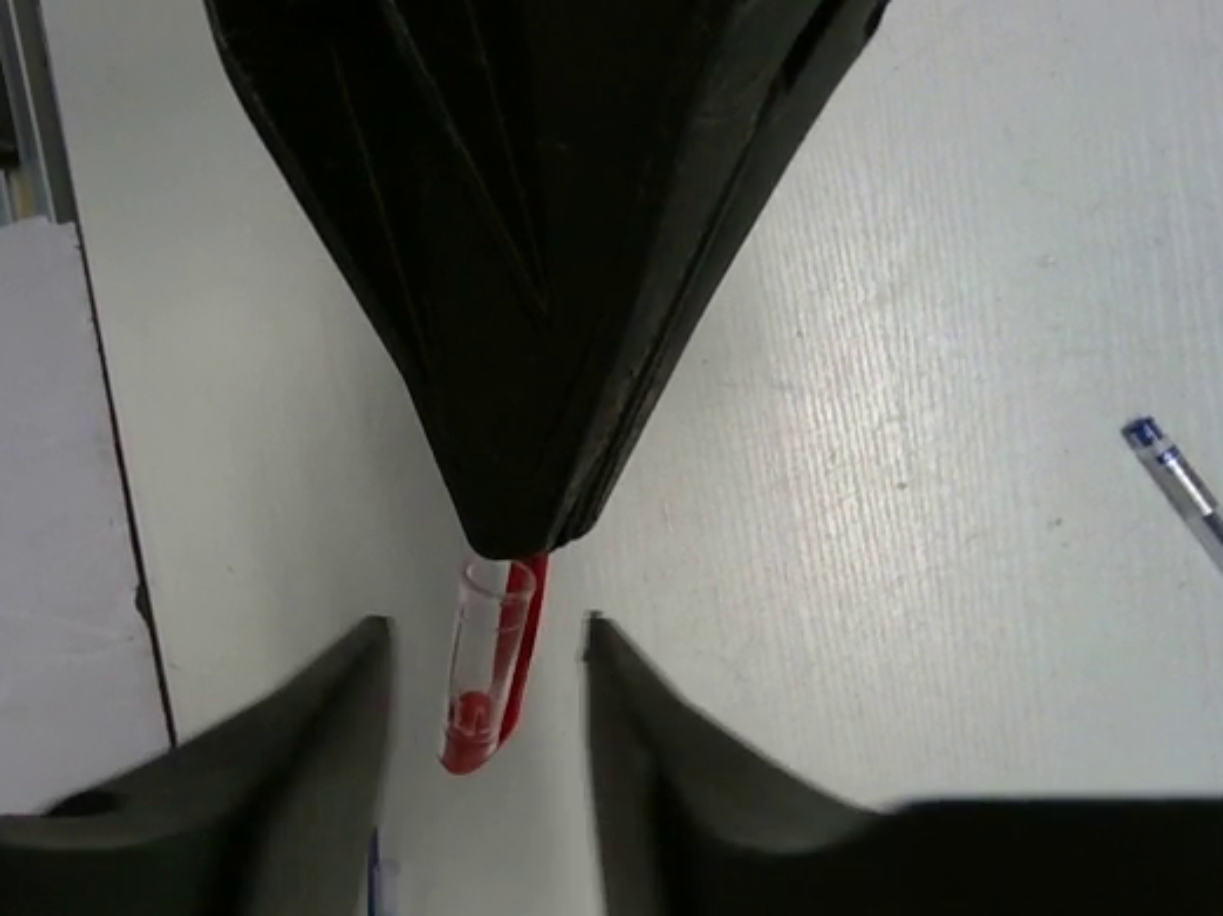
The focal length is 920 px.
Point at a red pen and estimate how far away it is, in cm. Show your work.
Location: (476, 706)
Edges: (453, 659), (527, 668)
Apparent size = sqrt((527 - 453)^2 + (668 - 659)^2) = 75 px
Actual size: about 1.1 cm
Depth = focal length * actual size / apparent size = 920 * 1.1 / 75 = 13.5 cm
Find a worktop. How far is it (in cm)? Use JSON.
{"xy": [903, 434], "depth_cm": 32.3}
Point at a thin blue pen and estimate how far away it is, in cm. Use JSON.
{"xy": [1203, 514], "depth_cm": 30.9}
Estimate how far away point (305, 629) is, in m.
0.361
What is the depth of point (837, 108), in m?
0.318
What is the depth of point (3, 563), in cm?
37.7
